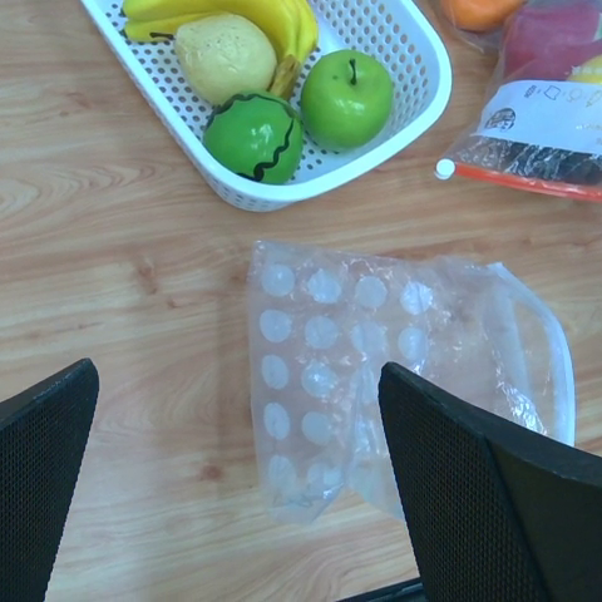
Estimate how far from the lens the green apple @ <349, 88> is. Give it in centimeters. about 40.2 centimeters
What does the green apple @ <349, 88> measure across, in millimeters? about 76 millimeters
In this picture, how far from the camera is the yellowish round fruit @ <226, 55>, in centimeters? about 39.7 centimeters
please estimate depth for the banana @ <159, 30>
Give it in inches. about 17.5 inches
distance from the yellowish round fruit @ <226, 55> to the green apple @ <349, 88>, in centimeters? about 10.4 centimeters
